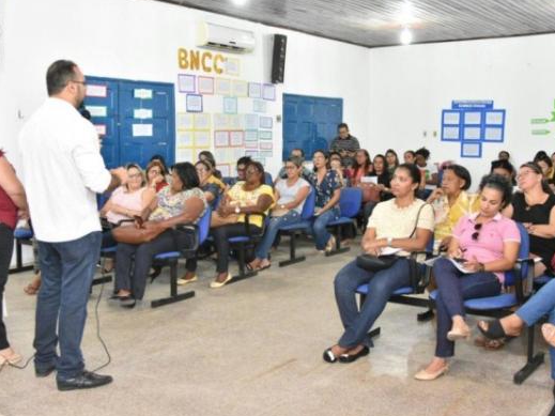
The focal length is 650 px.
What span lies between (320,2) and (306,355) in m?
5.47

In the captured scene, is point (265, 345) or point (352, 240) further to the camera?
point (352, 240)

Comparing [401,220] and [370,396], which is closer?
[370,396]

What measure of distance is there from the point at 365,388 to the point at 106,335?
1835 millimetres

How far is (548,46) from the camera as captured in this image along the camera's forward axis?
1042 cm

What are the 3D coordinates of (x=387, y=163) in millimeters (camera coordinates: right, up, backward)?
(1667, 680, -9833)

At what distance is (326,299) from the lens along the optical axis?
5275 millimetres

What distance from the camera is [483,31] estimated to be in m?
10.3

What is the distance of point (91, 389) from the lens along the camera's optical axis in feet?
11.0

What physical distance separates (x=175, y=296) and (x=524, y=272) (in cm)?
271

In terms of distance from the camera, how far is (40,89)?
21.8 ft

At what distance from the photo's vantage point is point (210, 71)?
8693 mm

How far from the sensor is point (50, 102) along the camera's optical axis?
10.5 ft

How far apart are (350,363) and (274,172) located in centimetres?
651

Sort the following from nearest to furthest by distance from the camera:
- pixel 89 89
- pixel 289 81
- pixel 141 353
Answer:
1. pixel 141 353
2. pixel 89 89
3. pixel 289 81

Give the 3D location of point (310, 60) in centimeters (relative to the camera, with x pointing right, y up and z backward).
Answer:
(54, 242, -1064)

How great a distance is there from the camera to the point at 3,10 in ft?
20.5

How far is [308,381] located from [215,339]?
3.05 ft

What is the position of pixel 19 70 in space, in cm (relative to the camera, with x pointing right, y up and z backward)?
(-258, 138, -644)

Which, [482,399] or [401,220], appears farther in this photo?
[401,220]

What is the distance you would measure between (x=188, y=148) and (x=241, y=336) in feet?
15.1

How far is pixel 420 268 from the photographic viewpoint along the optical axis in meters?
3.86

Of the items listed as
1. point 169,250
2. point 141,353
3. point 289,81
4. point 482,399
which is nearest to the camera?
point 482,399
